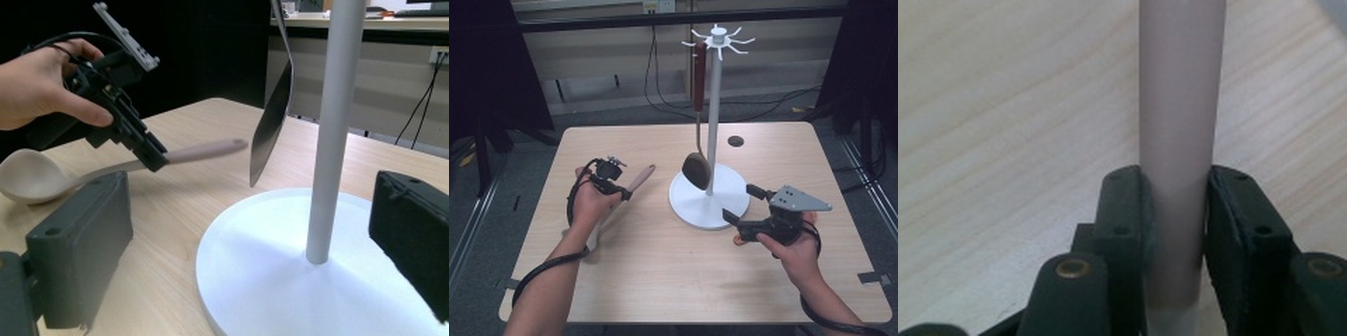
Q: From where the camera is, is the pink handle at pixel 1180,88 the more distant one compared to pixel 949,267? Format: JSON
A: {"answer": false}
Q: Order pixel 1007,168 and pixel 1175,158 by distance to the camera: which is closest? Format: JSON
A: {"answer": "pixel 1175,158"}
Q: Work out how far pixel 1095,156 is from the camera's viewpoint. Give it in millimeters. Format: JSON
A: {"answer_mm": 145}
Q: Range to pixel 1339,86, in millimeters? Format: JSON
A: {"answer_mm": 153}
